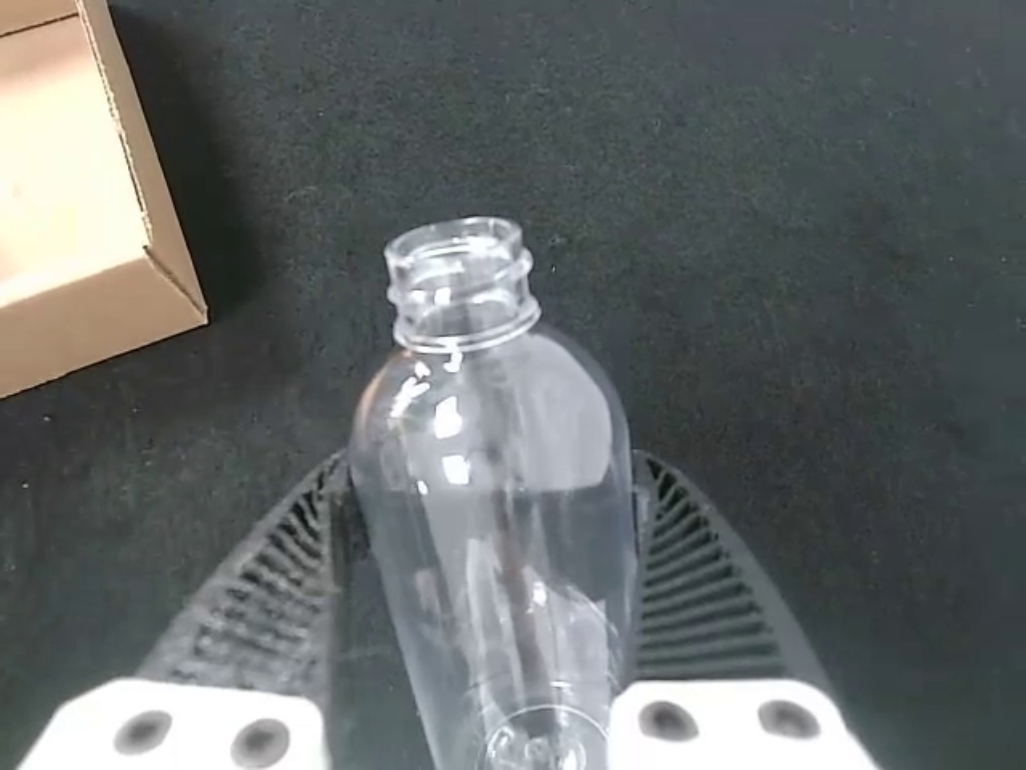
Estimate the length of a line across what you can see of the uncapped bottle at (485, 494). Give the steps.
Actual span ≈ 4.8 cm
Opposite edges: (357, 497), (631, 491)
Span in the image = √((631 - 357)² + (497 - 491)²) = 274 px
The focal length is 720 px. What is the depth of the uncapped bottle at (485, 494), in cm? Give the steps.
Depth = focal length × actual span / span in the image = 720 × 4.8 / 274 = 12.6 cm
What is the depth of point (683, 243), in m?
0.260
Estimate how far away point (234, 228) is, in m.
0.262
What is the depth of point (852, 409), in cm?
24.2
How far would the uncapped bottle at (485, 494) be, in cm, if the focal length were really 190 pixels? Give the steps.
Depth = focal length × actual span / span in the image = 190 × 4.8 / 274 = 3.3 cm
